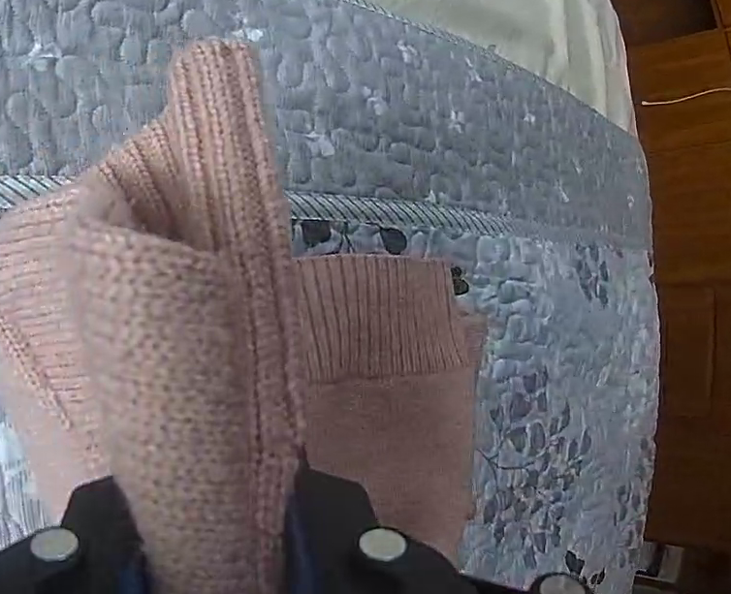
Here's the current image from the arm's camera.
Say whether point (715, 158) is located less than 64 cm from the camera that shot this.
no
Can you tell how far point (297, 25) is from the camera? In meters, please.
0.363 m
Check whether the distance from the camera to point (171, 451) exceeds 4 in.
no
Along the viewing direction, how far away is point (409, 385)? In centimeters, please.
38.4 cm
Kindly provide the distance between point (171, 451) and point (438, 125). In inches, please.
15.6 in
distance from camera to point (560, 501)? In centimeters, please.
56.7 cm
